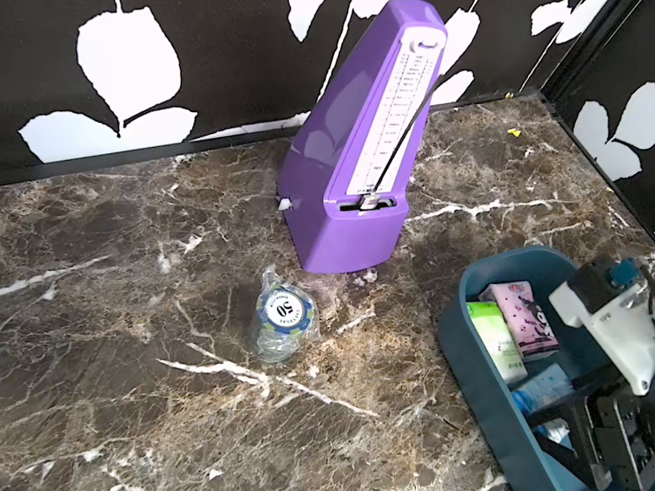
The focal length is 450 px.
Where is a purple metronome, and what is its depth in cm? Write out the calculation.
Pixel: (343, 183)
Opposite edges: (327, 272), (385, 5)
Apparent size = √((385 − 327)² + (272 − 5)²) = 273 px
Physical size ≈ 19.9 cm
Depth = focal length × physical size ÷ apparent size = 450 × 19.9 ÷ 273 = 32.8 cm
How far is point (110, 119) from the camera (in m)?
0.392
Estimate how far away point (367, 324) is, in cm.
40.8
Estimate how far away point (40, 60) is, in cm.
32.5
